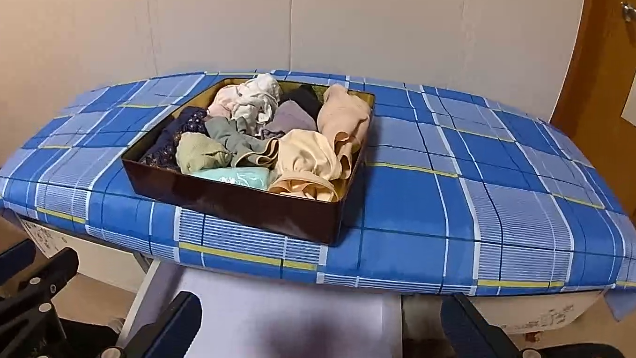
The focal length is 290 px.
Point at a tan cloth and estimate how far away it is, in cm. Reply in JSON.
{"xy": [308, 167], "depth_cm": 30.7}
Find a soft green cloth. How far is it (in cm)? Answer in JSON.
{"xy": [243, 176], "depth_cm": 29.5}
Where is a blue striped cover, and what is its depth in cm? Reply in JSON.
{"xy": [475, 197], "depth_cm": 34.1}
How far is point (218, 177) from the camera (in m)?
0.29
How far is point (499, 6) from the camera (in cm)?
46.9
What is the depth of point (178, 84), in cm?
60.4
